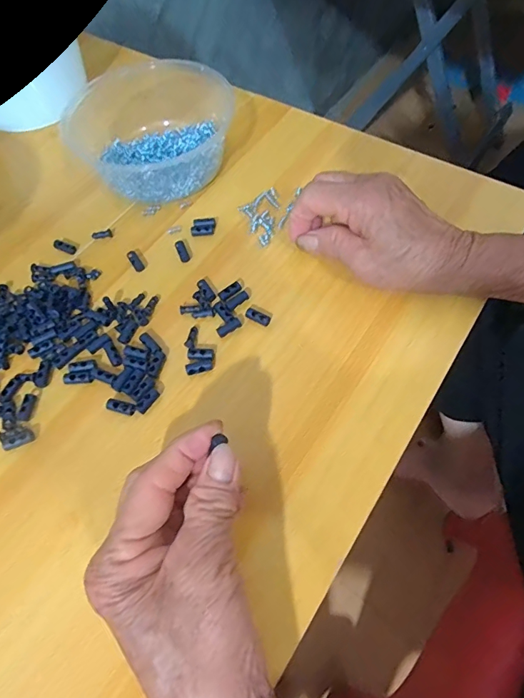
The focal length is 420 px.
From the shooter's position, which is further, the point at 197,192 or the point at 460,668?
the point at 460,668

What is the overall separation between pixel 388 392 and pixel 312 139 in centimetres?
26.2

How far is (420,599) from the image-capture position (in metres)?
0.656

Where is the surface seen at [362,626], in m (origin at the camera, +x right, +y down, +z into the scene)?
(0.151, 0.418, 0.638)

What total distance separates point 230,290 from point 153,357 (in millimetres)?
76

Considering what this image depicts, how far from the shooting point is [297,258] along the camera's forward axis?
338 mm

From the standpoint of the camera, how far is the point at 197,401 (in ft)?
0.943

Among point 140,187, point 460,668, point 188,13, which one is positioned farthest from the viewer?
point 188,13

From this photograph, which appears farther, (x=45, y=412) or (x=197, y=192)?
(x=197, y=192)

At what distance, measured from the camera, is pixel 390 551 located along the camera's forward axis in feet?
2.213

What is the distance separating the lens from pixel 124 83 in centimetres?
36.5

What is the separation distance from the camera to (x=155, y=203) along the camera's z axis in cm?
37.1

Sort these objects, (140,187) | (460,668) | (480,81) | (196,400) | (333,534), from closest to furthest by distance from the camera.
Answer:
1. (333,534)
2. (196,400)
3. (140,187)
4. (460,668)
5. (480,81)

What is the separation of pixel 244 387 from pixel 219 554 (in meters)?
0.125

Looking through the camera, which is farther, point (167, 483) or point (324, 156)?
point (324, 156)

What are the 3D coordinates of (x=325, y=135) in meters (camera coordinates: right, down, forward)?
(0.061, -0.203, 0.402)

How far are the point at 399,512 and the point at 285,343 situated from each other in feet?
1.667

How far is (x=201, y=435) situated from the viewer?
208 mm

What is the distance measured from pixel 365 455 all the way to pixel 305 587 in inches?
3.21

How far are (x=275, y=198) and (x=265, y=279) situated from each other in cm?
8.6

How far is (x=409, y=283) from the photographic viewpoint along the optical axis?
0.947 feet

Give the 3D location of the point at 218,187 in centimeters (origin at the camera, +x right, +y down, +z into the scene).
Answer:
(-4.0, -14.8, 38.9)

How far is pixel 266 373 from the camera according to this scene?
0.962 feet
